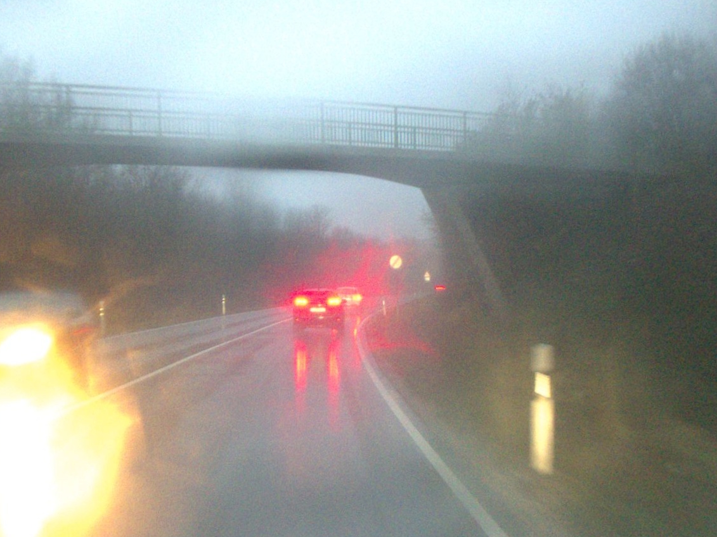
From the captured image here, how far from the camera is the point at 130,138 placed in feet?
90.8

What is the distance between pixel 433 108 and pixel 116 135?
10018 mm

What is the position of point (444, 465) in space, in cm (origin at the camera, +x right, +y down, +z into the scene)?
(76, 167, 914)

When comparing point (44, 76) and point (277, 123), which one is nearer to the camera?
point (44, 76)

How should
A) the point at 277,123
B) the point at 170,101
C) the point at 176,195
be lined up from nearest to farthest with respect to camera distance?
the point at 170,101 → the point at 277,123 → the point at 176,195

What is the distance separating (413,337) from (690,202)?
29015 millimetres

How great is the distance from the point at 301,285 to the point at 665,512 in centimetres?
2692

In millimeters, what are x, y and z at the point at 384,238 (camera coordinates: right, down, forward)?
(1181, -1342, 47682)

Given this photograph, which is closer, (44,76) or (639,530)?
(639,530)

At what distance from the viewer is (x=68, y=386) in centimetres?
1629

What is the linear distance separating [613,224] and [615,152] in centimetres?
254

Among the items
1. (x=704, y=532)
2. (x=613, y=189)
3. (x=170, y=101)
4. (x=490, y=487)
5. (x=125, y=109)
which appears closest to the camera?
(x=704, y=532)

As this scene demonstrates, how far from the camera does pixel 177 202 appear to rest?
75.4 metres

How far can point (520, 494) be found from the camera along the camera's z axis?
811 centimetres

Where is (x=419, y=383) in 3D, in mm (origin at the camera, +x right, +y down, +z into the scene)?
(1045, 1879, 17544)

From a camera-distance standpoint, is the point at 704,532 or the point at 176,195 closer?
the point at 704,532

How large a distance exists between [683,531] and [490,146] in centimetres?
2673

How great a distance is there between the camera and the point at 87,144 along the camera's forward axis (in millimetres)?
27192

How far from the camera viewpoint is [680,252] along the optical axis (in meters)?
19.7

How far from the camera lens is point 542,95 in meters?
46.5

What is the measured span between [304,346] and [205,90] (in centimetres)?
921

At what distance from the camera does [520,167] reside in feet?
111

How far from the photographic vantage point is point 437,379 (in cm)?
1796
